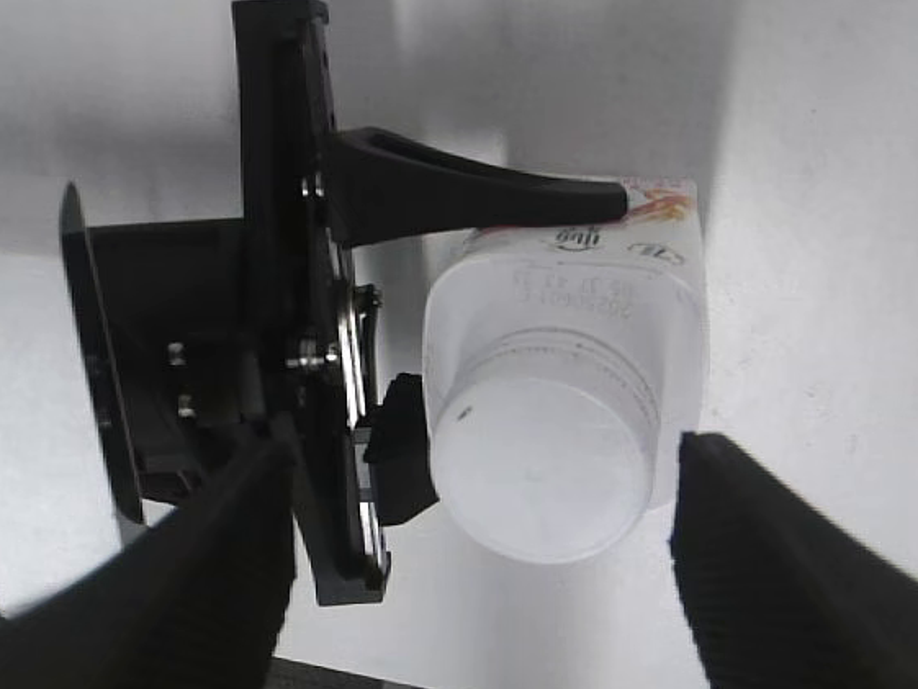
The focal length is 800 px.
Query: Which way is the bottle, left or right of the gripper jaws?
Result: In the photo, the bottle is found to the right of the gripper.
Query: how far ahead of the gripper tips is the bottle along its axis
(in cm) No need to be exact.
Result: Looking down the gripper's axis, the fingertips are behind the bottle by 3cm.
